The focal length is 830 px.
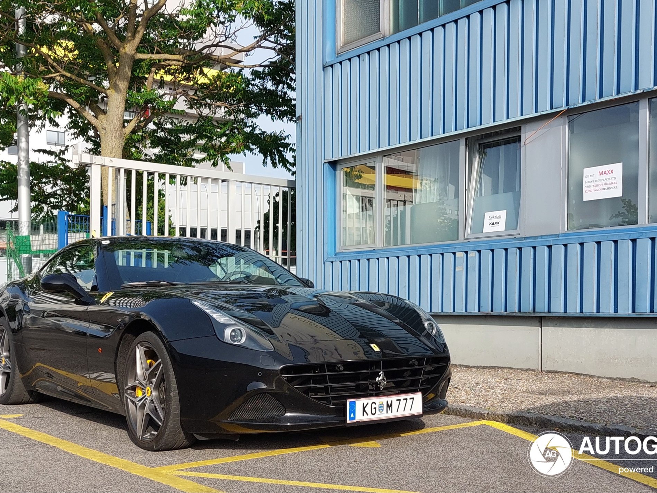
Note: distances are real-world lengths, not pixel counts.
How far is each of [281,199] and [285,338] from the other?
26.5 ft

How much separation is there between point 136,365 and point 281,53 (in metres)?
15.2

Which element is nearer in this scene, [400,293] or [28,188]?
[400,293]

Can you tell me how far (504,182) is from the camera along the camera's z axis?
9.59m

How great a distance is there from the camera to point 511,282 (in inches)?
362

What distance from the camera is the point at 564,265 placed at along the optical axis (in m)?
8.67

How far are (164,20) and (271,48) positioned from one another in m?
2.58

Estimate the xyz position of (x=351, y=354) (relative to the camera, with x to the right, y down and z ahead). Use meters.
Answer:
(0.14, 0.63, 4.83)

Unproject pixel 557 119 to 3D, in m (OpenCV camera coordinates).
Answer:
(2.43, -1.35, 8.92)

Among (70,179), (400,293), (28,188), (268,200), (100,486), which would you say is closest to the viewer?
(100,486)

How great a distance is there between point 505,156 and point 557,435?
4.62 m

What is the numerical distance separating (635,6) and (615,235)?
223cm

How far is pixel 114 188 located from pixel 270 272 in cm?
908

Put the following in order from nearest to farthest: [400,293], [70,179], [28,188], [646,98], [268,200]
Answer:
[646,98], [400,293], [268,200], [28,188], [70,179]

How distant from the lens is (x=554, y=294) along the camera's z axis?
8.71m

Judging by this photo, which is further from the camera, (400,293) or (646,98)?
(400,293)

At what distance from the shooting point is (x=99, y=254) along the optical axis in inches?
244

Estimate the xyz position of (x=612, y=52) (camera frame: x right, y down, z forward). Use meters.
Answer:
(2.82, -1.93, 8.36)

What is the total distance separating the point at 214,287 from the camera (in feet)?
19.2

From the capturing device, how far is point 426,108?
10.4 metres

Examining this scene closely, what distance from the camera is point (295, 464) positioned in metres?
4.63

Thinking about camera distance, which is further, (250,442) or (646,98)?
(646,98)

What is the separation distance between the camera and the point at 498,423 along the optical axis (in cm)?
611
